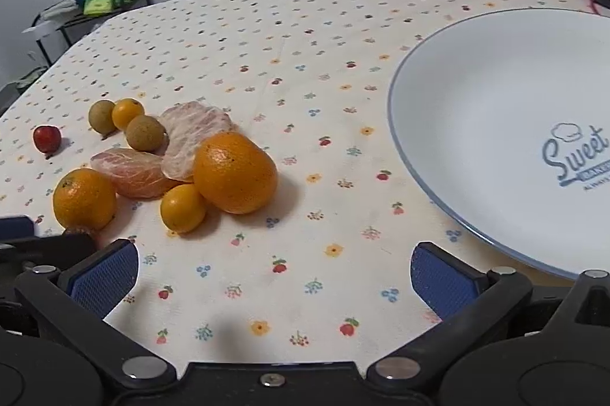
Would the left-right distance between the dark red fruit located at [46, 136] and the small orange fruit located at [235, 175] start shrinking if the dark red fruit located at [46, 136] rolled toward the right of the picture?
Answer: yes
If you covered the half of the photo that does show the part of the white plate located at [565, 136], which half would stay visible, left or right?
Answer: left
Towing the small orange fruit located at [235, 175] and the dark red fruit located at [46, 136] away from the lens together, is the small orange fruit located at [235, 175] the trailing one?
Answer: yes
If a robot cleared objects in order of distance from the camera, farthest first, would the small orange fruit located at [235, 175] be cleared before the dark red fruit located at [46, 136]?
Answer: no
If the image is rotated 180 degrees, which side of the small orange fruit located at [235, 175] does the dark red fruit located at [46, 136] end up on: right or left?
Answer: right
